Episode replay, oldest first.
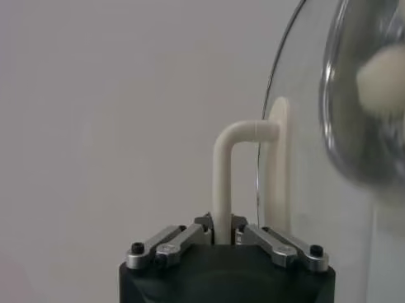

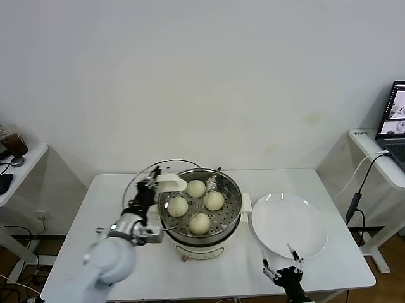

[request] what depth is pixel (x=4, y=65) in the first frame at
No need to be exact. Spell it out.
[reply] Fifty-six centimetres
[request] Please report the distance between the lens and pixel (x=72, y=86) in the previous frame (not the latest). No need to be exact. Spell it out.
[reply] Fifty-five centimetres
